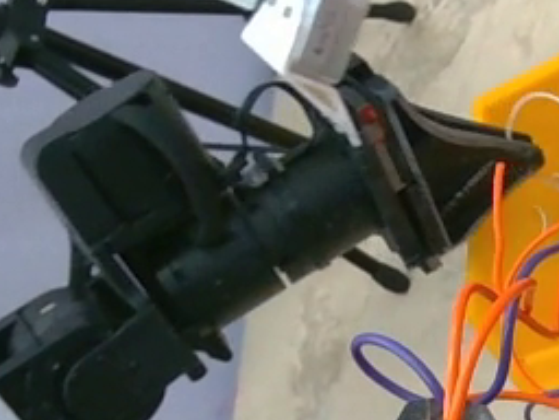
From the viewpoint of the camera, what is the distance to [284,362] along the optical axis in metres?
0.79

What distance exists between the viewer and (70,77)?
64.3cm

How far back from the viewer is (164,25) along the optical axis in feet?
3.33

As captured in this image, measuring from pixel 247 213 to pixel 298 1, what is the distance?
0.09 meters

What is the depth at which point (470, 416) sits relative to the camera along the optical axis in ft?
0.41

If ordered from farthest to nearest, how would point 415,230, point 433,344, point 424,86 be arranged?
point 424,86, point 433,344, point 415,230

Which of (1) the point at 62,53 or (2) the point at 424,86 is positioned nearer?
(1) the point at 62,53

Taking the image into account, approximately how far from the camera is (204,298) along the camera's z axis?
14.46 inches

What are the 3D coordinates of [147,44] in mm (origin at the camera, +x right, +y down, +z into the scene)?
(-136, -174, 998)

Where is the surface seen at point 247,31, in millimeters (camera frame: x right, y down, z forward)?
(-12, -75, 391)

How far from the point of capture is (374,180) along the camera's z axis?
38.1 centimetres

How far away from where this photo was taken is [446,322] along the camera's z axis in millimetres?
608

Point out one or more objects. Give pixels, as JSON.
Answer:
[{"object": "orange strand", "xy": [474, 307]}]

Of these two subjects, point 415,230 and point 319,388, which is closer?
point 415,230

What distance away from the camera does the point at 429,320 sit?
627 millimetres

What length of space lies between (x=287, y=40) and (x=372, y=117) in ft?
0.16

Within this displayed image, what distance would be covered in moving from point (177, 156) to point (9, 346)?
0.12 meters

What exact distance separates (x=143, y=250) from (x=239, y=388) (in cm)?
51.8
